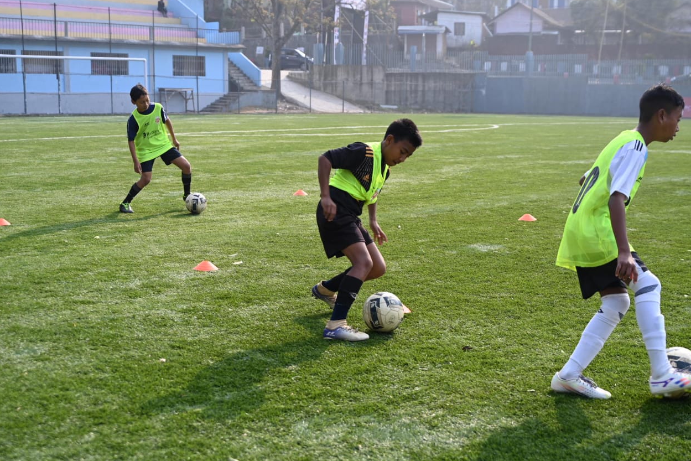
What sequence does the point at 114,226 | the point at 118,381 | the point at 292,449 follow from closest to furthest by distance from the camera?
the point at 292,449, the point at 118,381, the point at 114,226

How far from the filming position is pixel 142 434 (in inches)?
125

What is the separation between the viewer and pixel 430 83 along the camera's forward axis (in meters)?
44.7

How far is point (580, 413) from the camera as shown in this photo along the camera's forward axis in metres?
3.49

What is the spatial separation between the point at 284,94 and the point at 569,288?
1550 inches

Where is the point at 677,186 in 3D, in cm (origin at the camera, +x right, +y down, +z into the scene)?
(528, -69, 1132)

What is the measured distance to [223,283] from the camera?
5659 millimetres

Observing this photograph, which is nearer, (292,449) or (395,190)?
(292,449)

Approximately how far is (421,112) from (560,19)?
3916cm

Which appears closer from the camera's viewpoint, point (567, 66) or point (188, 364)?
point (188, 364)

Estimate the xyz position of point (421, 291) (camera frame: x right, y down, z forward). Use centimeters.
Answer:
(59, 47, 552)

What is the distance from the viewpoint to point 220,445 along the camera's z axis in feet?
10.2

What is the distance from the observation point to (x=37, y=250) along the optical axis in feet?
21.7

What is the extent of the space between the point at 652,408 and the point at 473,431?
0.98 meters

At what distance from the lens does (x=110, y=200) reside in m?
9.54

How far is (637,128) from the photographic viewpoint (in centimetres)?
376

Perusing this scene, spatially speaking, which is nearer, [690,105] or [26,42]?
[26,42]

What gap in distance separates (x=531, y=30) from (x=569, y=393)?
5308 cm

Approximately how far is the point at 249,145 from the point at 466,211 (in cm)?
953

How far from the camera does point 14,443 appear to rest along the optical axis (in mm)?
3060

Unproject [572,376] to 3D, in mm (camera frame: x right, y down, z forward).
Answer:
(1152, 741, 3625)

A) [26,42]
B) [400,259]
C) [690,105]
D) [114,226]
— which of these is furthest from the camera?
[690,105]

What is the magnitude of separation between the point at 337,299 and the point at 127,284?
193cm
